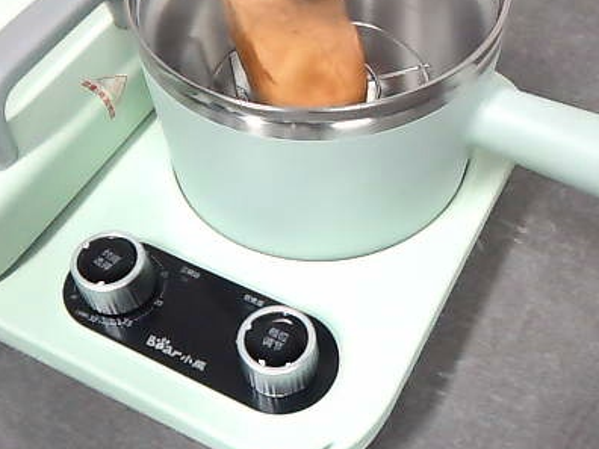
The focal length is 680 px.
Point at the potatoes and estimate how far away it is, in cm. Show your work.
Location: (294, 38)
Edges: (239, 54), (347, 13)
Size in the image = sqrt((347 - 239)^2 + (54 - 13)^2) = 116 px
Physical size: about 4.8 cm
Distance = focal length * physical size / size in the image = 680 * 4.8 / 116 = 28.1 cm
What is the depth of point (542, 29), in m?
0.485
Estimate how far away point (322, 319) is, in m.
0.305
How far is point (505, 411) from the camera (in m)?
0.338
